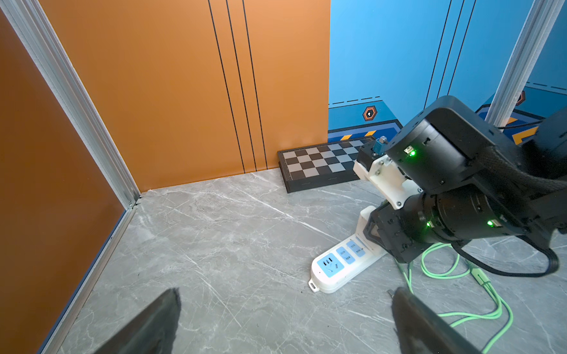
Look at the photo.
Prompt: Is the spot at x=132, y=225 more distant from the camera than 1100 mm?
Response: No.

Prompt: Which has the lower depth value, the spot at x=494, y=208 or the spot at x=319, y=62?
Response: The spot at x=494, y=208.

Prompt: For my depth test, please say which of the spot at x=499, y=309 and the spot at x=391, y=144 is the farther object.
Response: The spot at x=499, y=309.

Prompt: Depth reading at the spot at x=287, y=247?
Response: Around 430 mm.

Prompt: The spot at x=391, y=144 to the spot at x=132, y=225, how far?
Response: Around 574 mm.

Prompt: Tell me the distance from the camera to the spot at x=69, y=252.
Response: Around 445 mm.

